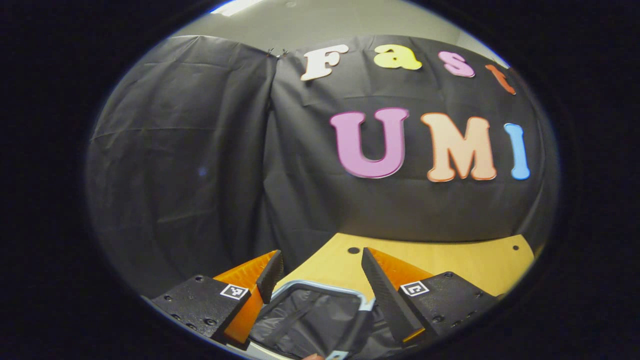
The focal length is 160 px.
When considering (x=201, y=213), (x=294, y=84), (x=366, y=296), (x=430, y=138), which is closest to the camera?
(x=366, y=296)

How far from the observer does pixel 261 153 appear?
30.20 inches

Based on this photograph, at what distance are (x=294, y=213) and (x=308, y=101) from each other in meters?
0.619

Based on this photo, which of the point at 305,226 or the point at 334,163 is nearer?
the point at 334,163

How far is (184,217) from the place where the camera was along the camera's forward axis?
47.4cm

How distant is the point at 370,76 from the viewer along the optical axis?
0.502 m

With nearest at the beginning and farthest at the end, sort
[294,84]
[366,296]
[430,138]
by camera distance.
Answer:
[366,296] < [430,138] < [294,84]

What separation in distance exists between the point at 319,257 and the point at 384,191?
36.6 centimetres

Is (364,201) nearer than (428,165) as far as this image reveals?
No

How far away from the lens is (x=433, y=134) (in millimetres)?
421

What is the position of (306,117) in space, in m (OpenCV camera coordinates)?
(-0.059, -0.336, 0.661)

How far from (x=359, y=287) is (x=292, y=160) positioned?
2.123ft

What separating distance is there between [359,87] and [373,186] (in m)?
0.458

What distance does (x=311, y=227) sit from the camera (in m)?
0.770

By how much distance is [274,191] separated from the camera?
777 mm

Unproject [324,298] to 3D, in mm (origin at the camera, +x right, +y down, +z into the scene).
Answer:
(14, 351, 325)

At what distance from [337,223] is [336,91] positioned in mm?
659

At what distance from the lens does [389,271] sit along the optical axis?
9.1cm

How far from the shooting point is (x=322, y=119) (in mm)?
624

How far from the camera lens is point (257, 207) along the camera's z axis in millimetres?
772

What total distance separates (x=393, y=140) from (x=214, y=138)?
0.715 m

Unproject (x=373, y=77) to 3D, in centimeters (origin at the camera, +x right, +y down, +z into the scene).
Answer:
(22.3, -49.8, 49.7)

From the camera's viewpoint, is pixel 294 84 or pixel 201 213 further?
pixel 294 84
